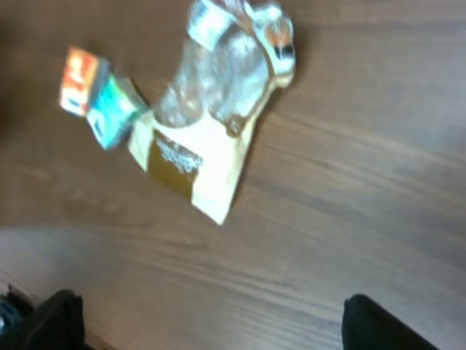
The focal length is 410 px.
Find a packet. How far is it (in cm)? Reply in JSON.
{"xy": [191, 138], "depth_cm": 42.1}
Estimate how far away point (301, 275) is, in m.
0.401
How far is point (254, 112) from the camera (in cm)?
39.0
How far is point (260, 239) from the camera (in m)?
0.421
